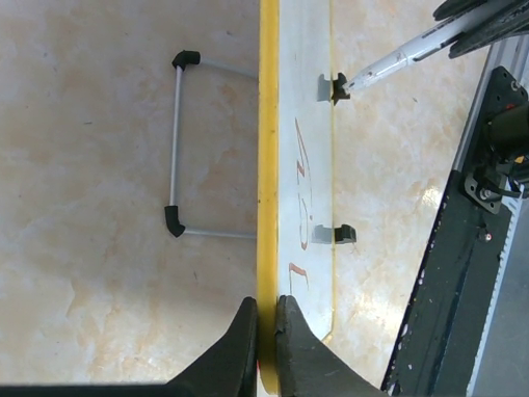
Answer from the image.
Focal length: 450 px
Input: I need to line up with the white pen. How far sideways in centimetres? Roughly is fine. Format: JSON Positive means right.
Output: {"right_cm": 7}
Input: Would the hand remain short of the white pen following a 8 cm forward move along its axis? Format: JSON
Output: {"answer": true}
